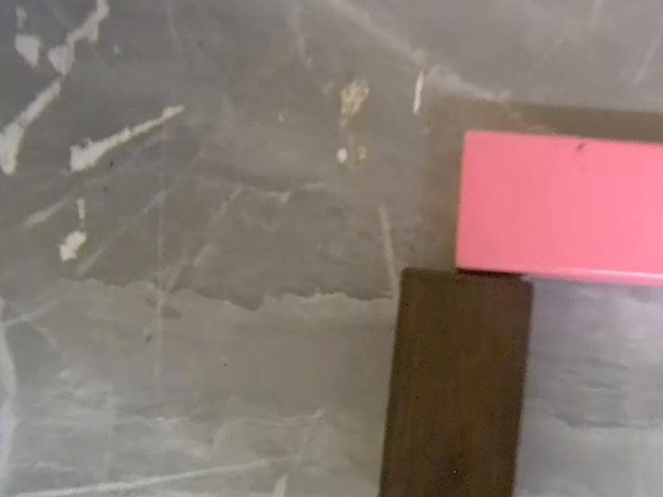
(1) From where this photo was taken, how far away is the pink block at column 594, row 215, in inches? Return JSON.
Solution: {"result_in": 4}
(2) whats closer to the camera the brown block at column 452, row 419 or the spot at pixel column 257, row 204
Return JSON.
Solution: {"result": "brown block at column 452, row 419"}
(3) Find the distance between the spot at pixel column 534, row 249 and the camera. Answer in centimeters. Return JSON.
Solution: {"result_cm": 12}
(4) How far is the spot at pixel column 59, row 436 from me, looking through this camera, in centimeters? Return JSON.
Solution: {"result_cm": 15}
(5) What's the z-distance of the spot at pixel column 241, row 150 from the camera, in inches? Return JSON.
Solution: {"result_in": 6}
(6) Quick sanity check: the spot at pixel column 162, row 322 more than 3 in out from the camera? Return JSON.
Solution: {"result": true}
